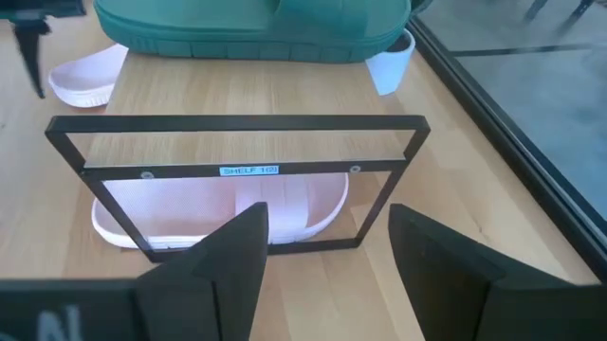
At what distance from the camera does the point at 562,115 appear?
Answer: 74.6in.
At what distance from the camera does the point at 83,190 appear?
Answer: 12.9in.
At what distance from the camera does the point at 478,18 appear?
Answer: 101.1in.
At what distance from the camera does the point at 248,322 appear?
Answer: 3.2in.
